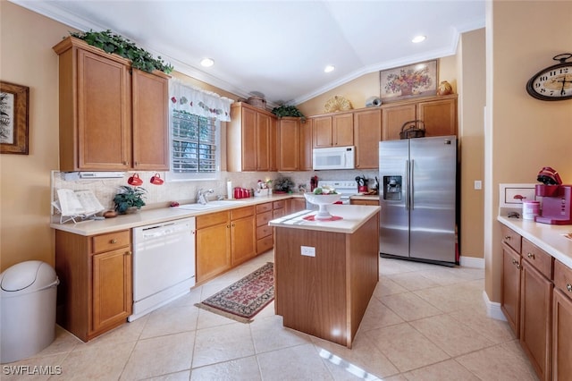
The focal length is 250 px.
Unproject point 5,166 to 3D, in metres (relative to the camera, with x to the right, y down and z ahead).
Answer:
(-2.17, -0.18, 1.97)

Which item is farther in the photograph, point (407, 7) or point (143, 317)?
point (407, 7)

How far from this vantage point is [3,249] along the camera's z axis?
1.98m

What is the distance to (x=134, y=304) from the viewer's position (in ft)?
7.38

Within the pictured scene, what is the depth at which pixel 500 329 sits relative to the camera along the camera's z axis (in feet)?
6.81

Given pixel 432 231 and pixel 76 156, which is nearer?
pixel 76 156

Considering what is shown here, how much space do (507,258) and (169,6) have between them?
369 cm

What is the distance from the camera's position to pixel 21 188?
2.05m

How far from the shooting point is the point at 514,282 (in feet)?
6.20

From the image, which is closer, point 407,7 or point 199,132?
point 407,7

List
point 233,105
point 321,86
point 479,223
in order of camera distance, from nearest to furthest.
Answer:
point 479,223
point 233,105
point 321,86

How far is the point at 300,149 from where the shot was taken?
506 centimetres

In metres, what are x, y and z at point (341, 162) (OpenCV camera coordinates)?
(1.00, -0.50, 4.56)

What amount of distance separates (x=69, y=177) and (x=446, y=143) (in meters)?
4.28

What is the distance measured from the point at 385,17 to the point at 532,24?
1.50m

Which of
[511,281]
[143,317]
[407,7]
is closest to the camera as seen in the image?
[511,281]

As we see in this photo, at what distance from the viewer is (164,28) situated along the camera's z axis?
2670 millimetres

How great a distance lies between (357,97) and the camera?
4734mm

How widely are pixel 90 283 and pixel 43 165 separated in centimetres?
112

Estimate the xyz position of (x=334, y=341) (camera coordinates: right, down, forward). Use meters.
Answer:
(0.37, 1.14, 1.92)

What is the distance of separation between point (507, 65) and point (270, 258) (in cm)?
349

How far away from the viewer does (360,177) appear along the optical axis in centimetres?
467

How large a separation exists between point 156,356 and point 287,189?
3760mm
